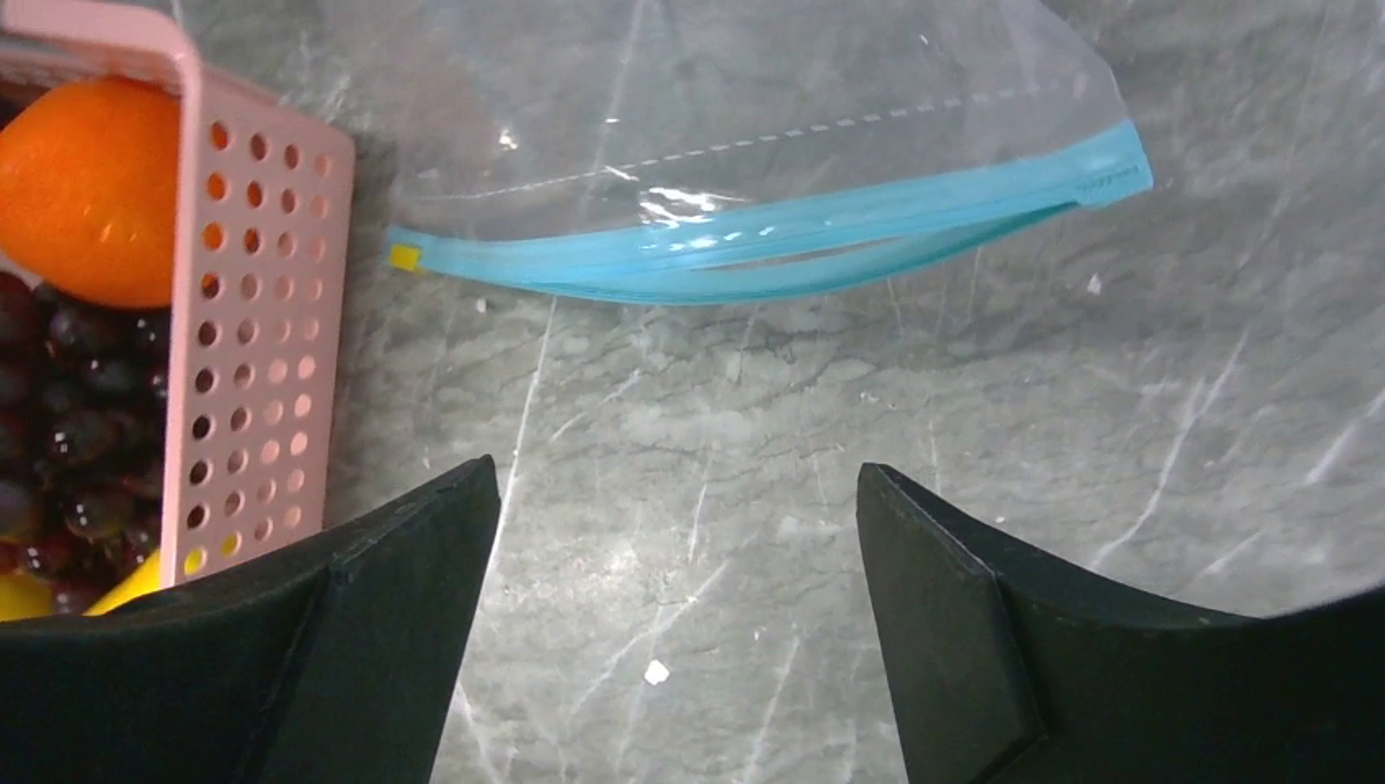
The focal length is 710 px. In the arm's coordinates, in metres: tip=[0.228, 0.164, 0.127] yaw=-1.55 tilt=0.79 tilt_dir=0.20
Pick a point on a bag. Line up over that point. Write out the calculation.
Bag: at (709, 151)
Where the gripper would land: (750, 408)
Offset right in the picture ≈ -0.015 m
Offset up in the picture ≈ 0.094 m
Picture right, in the arm's axes = (cos(yaw), sin(yaw)) = (cos(-1.55), sin(-1.55)) = (0.021, -1.000)
Picture up, in the arm's axes = (-sin(yaw), cos(yaw)) = (1.000, 0.021)
Move = offset right * picture right + offset up * picture up = -0.015 * (0.021, -1.000) + 0.094 * (1.000, 0.021) = (0.094, 0.017) m
Target = tip + move = (0.228, 0.164) + (0.094, 0.017) = (0.322, 0.181) m
Distance to move = sqrt(0.094^2 + 0.017^2) = 0.096 m
Lined up before the move (within 0.02 m)? 0.096 >= 0.02, so no
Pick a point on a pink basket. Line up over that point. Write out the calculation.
Pink basket: at (267, 162)
Where the gripper would land: (750, 408)
Offset right in the picture ≈ -0.150 m
Offset up in the picture ≈ 0.085 m
Picture right, in the arm's axes = (cos(yaw), sin(yaw)) = (cos(-1.55), sin(-1.55)) = (0.021, -1.000)
Picture up, in the arm's axes = (-sin(yaw), cos(yaw)) = (1.000, 0.021)
Move = offset right * picture right + offset up * picture up = -0.150 * (0.021, -1.000) + 0.085 * (1.000, 0.021) = (0.082, 0.152) m
Target = tip + move = (0.228, 0.164) + (0.082, 0.152) = (0.310, 0.316) m
Distance to move = sqrt(0.082^2 + 0.152^2) = 0.173 m
Lined up before the move (within 0.02 m)? 0.173 >= 0.02, so no
